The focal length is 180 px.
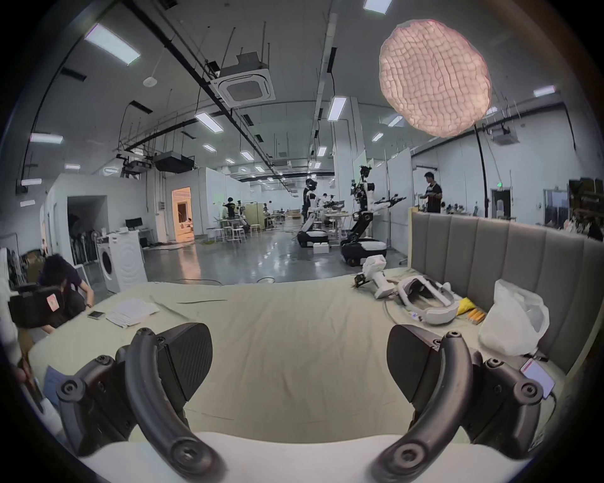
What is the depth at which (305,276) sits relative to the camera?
2.384 m

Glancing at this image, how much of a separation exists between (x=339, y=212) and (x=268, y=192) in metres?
3.813

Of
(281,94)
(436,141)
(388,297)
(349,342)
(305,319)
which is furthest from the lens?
(436,141)

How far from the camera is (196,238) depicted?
6360 millimetres

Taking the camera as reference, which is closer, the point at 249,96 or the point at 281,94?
the point at 249,96

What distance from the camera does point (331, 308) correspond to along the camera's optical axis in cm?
68.4

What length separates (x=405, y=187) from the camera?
95.83 inches

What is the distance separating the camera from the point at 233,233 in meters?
5.527

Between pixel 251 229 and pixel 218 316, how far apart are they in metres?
6.016

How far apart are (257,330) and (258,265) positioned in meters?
2.611

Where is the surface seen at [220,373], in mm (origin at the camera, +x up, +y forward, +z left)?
(-347, 355, 217)

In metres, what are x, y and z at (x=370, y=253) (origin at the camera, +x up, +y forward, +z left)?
(-0.168, 2.470, -0.984)

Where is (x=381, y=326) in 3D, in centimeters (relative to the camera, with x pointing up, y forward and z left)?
(-28.7, 52.6, -27.0)

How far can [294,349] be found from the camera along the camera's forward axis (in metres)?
0.464

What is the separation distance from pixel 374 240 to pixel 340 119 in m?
5.010

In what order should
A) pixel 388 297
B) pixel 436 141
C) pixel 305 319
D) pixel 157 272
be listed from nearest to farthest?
pixel 305 319 → pixel 388 297 → pixel 157 272 → pixel 436 141

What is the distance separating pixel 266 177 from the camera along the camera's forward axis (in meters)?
6.765

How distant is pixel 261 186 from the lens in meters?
6.900

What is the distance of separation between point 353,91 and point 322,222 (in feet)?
14.957

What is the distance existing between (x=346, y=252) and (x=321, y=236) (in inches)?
51.75

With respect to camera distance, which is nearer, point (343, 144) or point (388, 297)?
point (388, 297)

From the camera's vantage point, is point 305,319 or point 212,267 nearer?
point 305,319

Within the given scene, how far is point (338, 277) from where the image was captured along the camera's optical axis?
101.1cm
